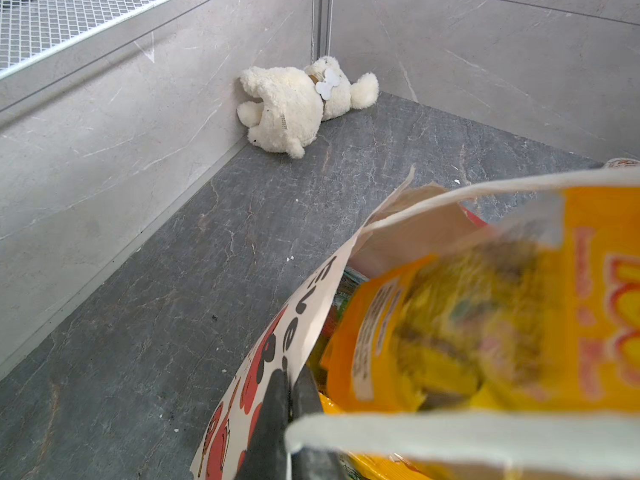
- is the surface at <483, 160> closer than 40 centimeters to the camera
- No
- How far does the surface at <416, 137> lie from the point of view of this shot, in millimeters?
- 590 millimeters
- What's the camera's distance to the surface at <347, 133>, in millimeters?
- 586 millimeters
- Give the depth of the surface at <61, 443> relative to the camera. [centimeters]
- 30.0 centimeters
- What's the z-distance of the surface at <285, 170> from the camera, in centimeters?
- 52.6 centimeters
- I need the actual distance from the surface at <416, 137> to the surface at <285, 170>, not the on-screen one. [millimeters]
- 274 millimeters
